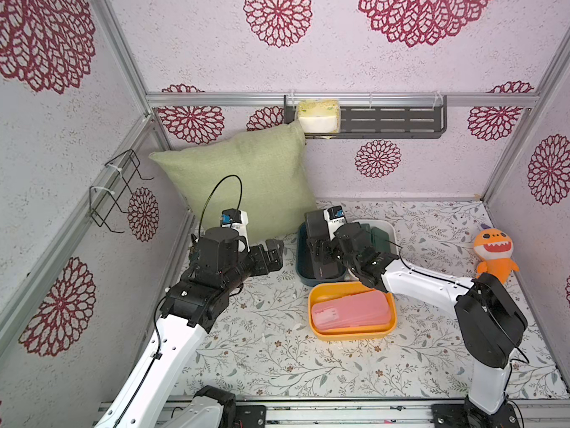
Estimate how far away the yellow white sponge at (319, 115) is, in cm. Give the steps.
Physical span ≈ 12.2 cm
Edges: (298, 115), (340, 115)
Span in the image = 340 - 298 = 42 px
Focal length ≈ 310 px
Depth = focal length * physical span / span in the image = 310 * 12.2 / 42 = 90.0 cm
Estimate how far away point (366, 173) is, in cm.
120.5
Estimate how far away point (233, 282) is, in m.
0.573
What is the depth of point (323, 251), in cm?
79.1
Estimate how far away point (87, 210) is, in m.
0.697
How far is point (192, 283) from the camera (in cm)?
52.2
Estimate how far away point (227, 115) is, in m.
1.003
